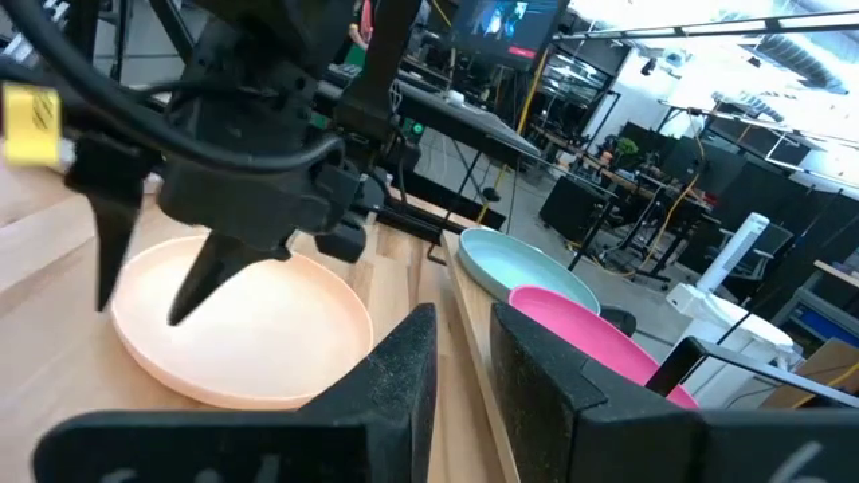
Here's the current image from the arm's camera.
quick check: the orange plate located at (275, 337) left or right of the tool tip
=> Pretty sure it's left.
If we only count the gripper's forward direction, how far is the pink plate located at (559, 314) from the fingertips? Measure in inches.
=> 10.7 inches more.
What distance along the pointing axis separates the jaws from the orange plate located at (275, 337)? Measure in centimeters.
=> I'd say 19.4 centimeters.
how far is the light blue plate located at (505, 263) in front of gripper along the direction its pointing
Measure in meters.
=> Close to 0.406 meters.
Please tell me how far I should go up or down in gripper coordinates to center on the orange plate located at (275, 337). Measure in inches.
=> The up/down offset of the orange plate located at (275, 337) from the tool axis, in the tool frame, is 5.2 inches down.
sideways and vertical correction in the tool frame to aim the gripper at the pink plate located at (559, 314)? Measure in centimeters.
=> In the gripper frame, pointing the fingers straight at the pink plate located at (559, 314) calls for a shift of 11.2 centimeters to the right and 15.5 centimeters down.
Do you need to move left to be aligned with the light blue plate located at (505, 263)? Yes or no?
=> No
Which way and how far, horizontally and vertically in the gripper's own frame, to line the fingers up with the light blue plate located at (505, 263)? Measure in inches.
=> The gripper should go 3.2 inches to the right and 6.3 inches down.
